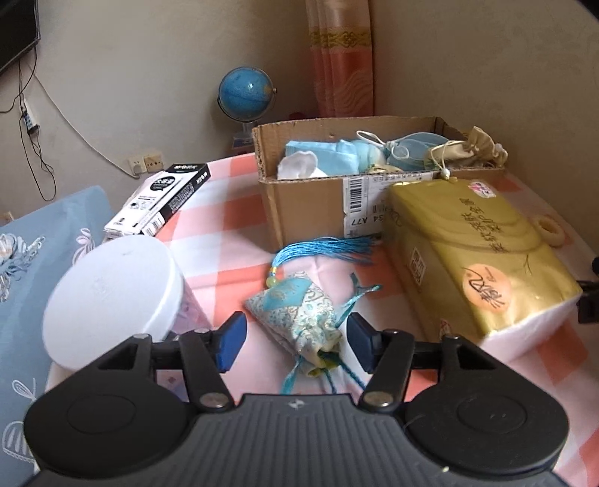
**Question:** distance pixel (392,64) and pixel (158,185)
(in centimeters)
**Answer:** That's roughly 64.4 centimeters.

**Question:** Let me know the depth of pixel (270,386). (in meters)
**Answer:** Looks like 0.150 meters.

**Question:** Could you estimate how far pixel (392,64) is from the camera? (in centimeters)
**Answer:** That's 58.0 centimeters.

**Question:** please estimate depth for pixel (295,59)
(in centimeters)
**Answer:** Estimated at 95.1 centimeters.

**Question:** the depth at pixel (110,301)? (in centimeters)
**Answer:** Looks like 12.0 centimeters.

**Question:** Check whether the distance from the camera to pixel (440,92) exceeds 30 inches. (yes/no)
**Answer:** no

